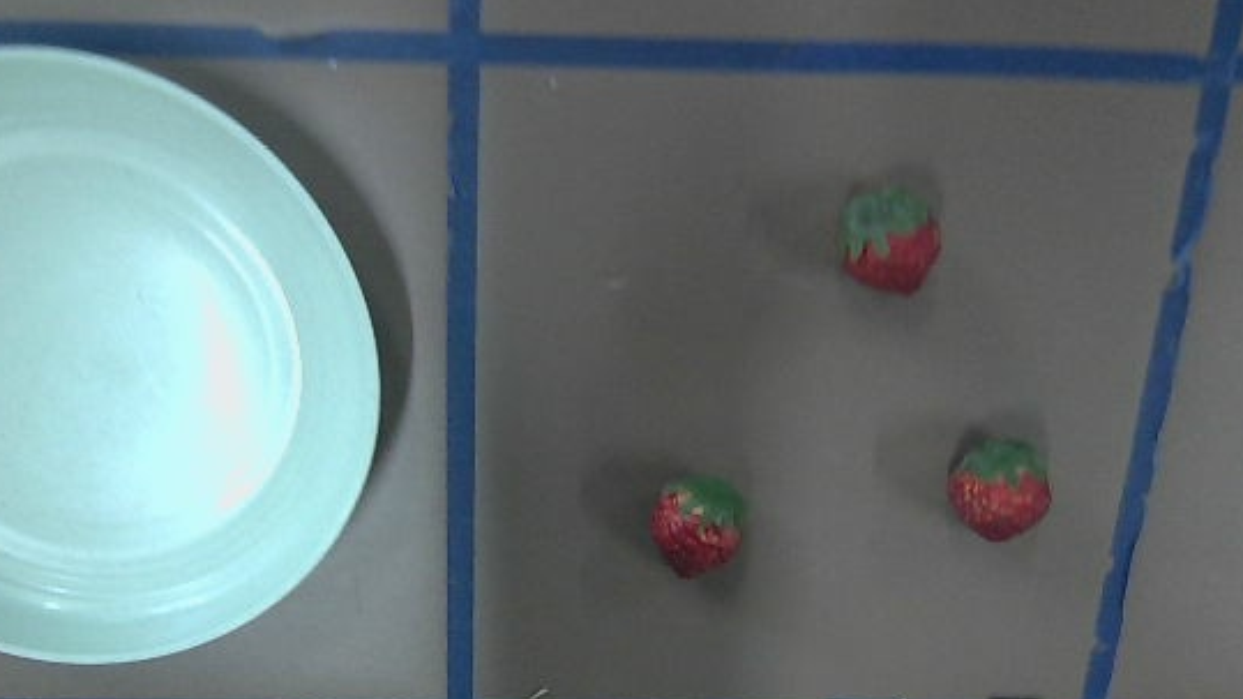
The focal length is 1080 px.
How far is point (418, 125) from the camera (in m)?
0.338
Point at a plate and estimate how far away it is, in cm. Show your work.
Position in the image: (100, 361)
Endpoints: (99, 58), (99, 660)
Size in pixels = 660 − 58 = 602 px
Real size ≈ 19.5 cm
Depth = focal length × real size ÷ size in pixels = 1080 × 19.5 ÷ 602 = 35.0 cm
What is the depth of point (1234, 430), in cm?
38.0
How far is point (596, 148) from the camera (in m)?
0.342
